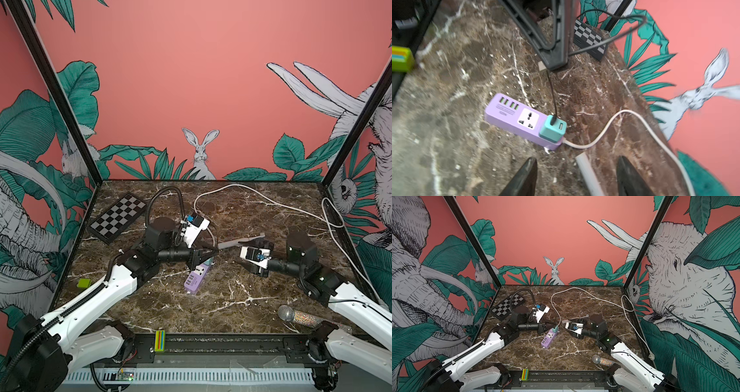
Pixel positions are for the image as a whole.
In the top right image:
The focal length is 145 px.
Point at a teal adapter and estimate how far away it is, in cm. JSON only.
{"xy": [553, 128], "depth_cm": 25.6}
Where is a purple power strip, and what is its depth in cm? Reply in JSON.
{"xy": [514, 114], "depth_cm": 28.3}
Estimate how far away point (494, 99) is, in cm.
28.3
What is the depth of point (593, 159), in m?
0.345
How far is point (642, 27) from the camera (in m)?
0.683
